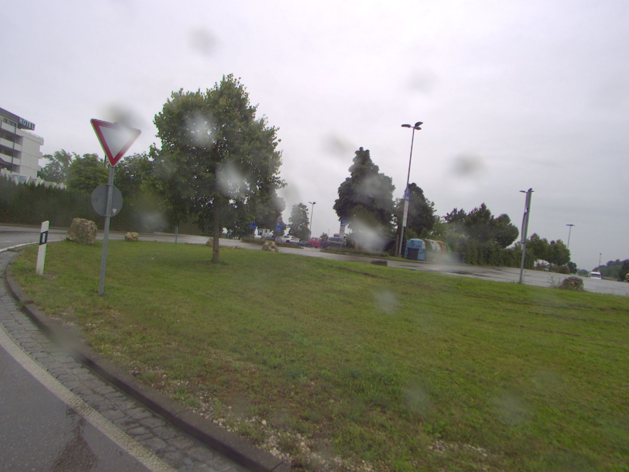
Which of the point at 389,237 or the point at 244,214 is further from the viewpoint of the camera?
the point at 389,237

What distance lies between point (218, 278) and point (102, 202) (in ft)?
94.3

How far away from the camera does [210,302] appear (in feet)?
24.1

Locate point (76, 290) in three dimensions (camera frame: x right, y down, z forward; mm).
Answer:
(-4334, 949, 6889)

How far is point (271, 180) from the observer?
13103mm

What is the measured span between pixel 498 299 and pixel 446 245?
2428 centimetres

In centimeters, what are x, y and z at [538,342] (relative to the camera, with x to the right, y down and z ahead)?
(376, 173, 662)

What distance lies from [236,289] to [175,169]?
3.83m

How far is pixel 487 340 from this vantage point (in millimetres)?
6593

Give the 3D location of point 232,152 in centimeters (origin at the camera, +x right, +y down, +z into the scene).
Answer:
(-249, -240, 1165)

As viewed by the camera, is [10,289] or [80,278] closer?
[10,289]

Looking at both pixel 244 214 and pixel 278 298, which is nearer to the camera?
pixel 278 298

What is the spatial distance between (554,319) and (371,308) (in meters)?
3.81

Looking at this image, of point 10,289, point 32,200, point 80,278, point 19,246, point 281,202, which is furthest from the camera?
point 281,202

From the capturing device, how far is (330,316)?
7.19 metres

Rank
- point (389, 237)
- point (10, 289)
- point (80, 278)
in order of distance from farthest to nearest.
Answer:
point (389, 237) > point (80, 278) > point (10, 289)

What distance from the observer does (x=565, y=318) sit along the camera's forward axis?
848 cm

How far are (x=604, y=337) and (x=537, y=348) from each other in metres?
2.03

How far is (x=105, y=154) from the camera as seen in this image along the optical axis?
6912 millimetres

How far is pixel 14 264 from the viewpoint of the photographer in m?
8.10

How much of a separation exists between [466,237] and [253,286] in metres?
34.7

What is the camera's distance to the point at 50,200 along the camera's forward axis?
28217 millimetres

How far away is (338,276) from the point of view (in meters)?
11.3
